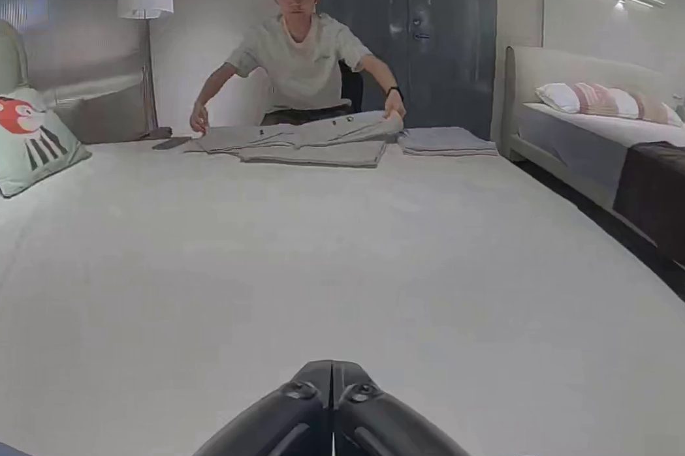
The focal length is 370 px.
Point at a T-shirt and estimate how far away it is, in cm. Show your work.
Pixel: (304, 72)
Edge pixels: (272, 90), (339, 21)
Size in the image = √((339 - 272)² + (90 - 21)²) = 96 px
Actual size ≈ 42.4 cm
Depth = focal length × actual size / size in the image = 370 × 42.4 / 96 = 163.4 cm
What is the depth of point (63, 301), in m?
0.412
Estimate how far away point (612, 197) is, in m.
1.564
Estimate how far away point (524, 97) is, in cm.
262.3
